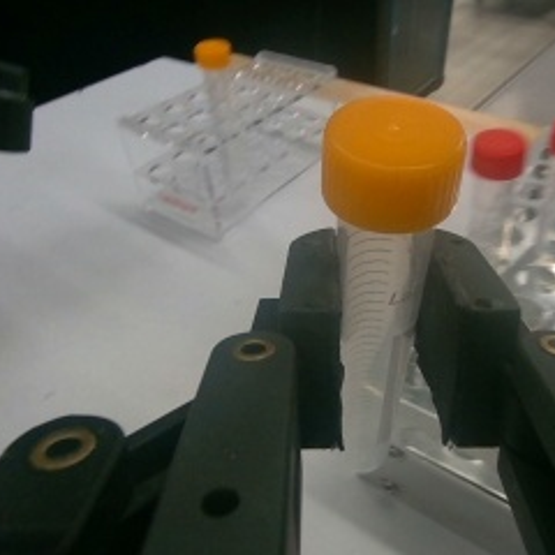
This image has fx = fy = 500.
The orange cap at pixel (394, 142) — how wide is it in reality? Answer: Roughly 0.7 in
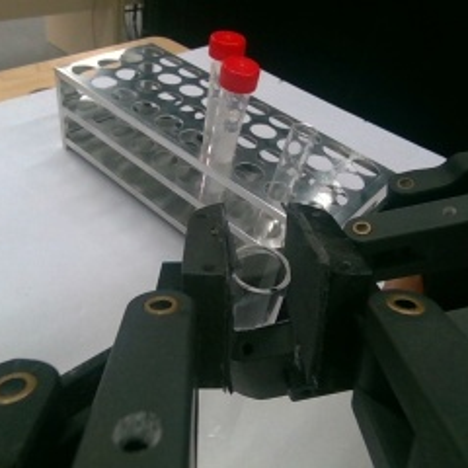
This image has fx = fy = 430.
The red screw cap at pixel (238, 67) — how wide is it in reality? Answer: Roughly 0.8 in
